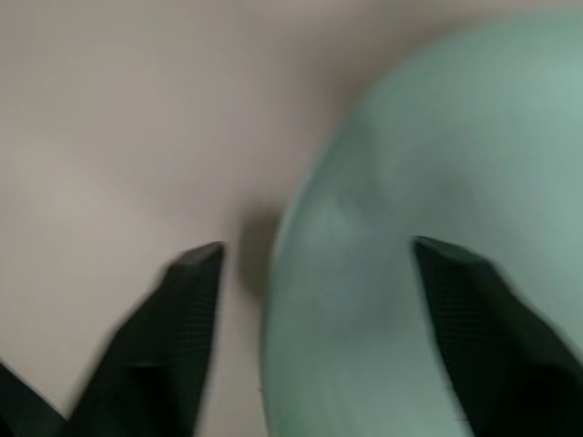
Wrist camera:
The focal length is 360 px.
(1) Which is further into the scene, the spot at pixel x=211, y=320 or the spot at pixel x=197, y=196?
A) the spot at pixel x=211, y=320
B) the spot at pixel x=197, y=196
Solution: B) the spot at pixel x=197, y=196
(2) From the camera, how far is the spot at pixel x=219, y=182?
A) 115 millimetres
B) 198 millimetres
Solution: A) 115 millimetres
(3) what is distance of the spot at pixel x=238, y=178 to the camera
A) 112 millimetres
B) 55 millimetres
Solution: A) 112 millimetres
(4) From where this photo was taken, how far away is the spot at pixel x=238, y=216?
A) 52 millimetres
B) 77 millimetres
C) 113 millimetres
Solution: C) 113 millimetres
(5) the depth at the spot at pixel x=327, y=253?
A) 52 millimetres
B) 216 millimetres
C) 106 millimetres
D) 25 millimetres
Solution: C) 106 millimetres
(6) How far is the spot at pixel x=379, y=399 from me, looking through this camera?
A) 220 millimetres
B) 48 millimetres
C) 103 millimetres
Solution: C) 103 millimetres
